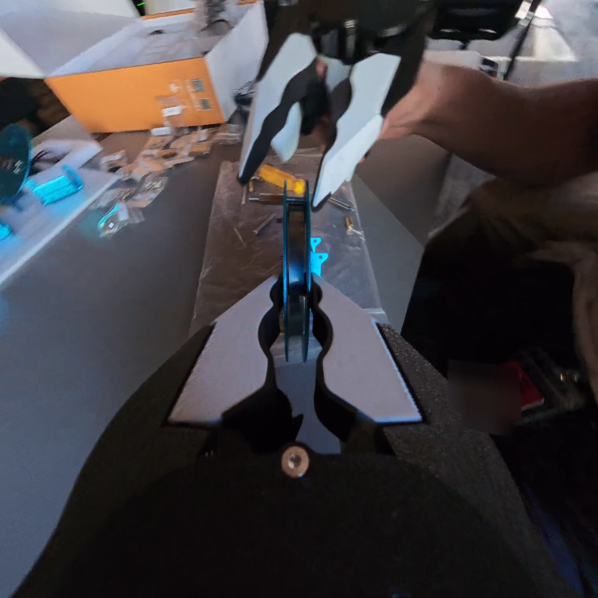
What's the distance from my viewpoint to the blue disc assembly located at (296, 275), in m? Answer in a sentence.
The distance from the camera to the blue disc assembly located at (296, 275) is 0.122 m.

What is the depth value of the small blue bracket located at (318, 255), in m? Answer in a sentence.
In camera coordinates, the small blue bracket located at (318, 255) has a depth of 0.157 m.

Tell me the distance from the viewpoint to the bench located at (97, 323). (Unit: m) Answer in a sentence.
The distance between the lens and the bench located at (97, 323) is 0.252 m.

